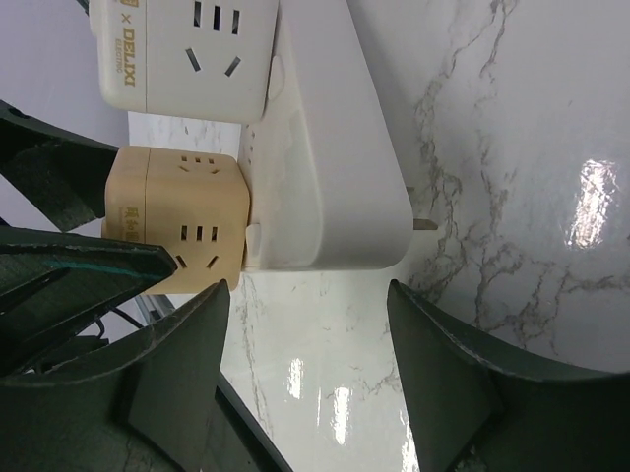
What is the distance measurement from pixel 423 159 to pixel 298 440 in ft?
0.624

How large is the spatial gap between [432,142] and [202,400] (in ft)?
0.367

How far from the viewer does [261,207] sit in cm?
15.7

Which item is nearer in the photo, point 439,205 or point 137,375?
point 137,375

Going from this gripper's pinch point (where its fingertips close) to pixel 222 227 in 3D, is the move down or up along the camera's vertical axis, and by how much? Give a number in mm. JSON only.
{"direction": "up", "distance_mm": 25}

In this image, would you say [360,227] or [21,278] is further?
[21,278]

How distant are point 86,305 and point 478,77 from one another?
0.524ft

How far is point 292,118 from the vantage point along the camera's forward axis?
12.5 cm

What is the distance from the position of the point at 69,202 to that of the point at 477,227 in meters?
0.206

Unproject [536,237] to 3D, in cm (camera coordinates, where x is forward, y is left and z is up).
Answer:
(10.7, -6.3, 0.0)

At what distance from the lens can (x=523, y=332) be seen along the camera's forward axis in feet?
0.370

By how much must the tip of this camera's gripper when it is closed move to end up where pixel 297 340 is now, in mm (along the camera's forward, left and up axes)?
(78, 7, -41)

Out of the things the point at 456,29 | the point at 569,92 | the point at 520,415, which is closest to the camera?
the point at 520,415

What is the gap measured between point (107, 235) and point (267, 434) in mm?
196

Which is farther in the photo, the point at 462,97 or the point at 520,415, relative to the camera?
the point at 462,97

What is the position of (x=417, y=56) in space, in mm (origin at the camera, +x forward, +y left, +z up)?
(135, -37, 64)

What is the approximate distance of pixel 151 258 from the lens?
0.475 feet

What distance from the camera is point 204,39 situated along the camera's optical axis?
130 mm

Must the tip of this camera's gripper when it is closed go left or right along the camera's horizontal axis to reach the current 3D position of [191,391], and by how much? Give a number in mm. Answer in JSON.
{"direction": "left", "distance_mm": 30}

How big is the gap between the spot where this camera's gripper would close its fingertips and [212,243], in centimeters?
5.0

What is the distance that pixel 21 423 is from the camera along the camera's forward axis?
0.048m

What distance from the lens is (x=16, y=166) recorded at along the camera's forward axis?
0.192 metres

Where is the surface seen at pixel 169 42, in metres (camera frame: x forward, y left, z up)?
(0.127, 0.048, 0.065)

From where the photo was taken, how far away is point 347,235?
0.107 meters

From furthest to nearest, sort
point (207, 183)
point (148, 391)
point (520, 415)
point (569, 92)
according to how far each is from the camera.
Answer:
point (207, 183), point (569, 92), point (148, 391), point (520, 415)

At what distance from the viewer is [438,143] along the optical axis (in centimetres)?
13.2

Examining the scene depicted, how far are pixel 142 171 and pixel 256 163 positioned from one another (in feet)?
0.155
